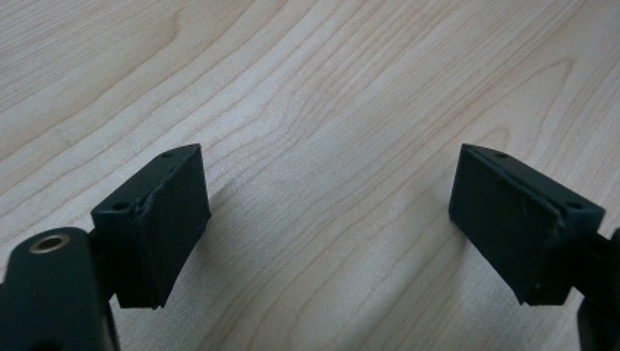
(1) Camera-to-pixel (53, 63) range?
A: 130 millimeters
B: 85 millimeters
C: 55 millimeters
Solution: A
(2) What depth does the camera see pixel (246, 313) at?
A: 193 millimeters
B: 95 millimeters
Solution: B
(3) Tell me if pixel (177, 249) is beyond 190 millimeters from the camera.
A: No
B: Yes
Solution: A
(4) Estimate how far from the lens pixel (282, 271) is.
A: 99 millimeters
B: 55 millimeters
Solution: A
